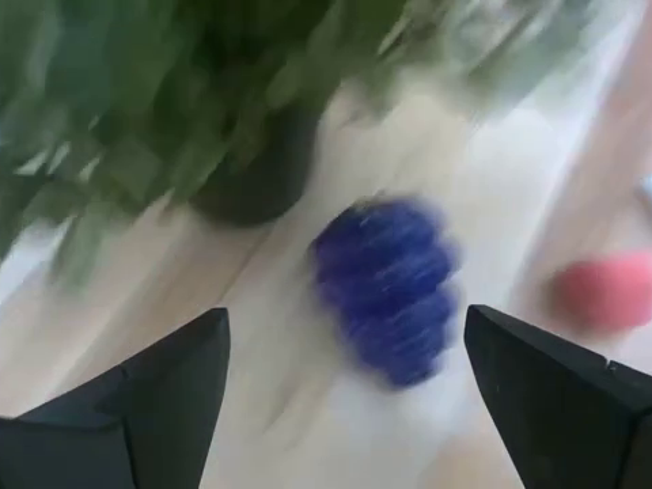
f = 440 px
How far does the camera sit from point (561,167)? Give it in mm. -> 210 mm
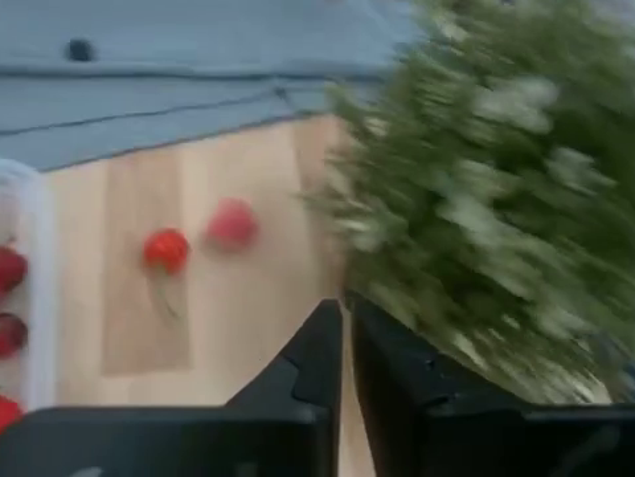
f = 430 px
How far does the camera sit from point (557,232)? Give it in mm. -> 140 mm
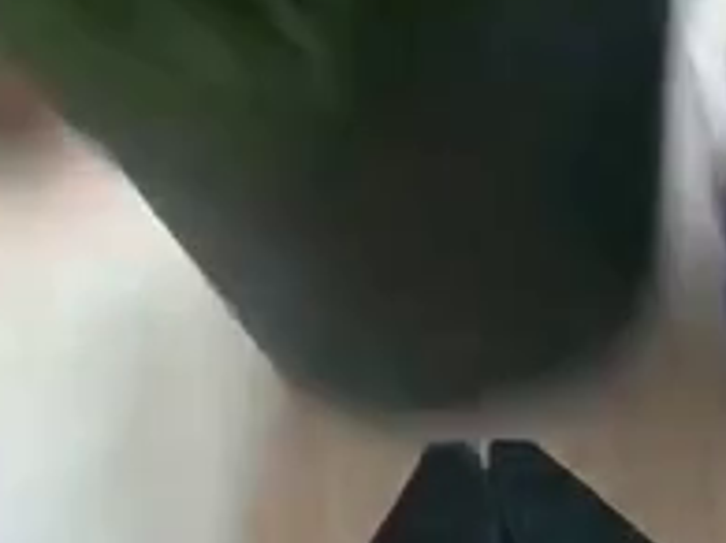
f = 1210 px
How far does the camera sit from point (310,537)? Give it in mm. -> 168 mm
